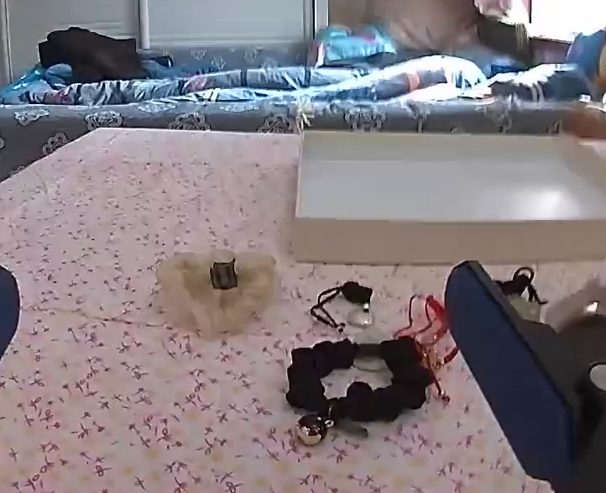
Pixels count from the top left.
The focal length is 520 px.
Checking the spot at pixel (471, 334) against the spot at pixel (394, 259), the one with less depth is the spot at pixel (471, 334).
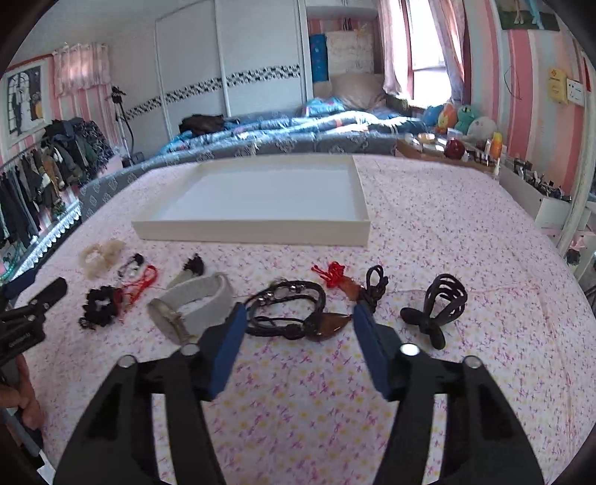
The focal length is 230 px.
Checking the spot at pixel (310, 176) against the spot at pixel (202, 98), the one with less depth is the spot at pixel (310, 176).
